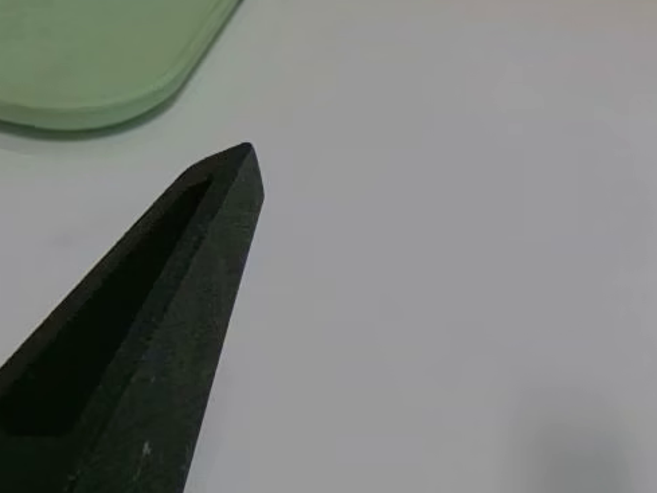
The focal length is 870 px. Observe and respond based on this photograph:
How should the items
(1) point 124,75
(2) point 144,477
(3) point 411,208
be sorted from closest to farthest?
(2) point 144,477
(3) point 411,208
(1) point 124,75

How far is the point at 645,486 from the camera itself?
0.198 metres

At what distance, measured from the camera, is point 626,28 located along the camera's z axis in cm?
34.2

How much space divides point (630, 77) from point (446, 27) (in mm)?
74

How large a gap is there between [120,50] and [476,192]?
12.6 cm

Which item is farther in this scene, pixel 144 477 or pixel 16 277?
pixel 16 277

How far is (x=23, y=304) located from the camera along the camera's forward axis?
231 mm

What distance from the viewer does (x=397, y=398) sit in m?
0.215

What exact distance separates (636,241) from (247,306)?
0.117 meters

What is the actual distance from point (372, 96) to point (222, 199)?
0.641 feet

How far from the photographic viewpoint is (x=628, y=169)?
28.0 centimetres

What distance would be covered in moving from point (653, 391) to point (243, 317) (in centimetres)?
10.7

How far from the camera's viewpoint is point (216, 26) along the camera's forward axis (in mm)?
312

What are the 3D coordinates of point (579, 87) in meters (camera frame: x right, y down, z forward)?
(0.092, -0.059, 0.310)

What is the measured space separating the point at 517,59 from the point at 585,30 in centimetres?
4.2

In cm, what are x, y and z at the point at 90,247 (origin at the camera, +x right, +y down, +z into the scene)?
(-6.0, 0.0, 24.4)

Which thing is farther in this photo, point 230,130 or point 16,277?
point 230,130

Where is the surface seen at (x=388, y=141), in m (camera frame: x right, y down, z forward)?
(0.020, -0.034, 0.281)

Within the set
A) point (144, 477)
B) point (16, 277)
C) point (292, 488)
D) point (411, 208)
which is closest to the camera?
point (144, 477)

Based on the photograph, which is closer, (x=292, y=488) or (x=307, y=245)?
(x=292, y=488)

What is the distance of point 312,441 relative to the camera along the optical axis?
20.6 cm

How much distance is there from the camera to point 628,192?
0.892ft

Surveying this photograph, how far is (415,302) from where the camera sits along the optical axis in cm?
23.5
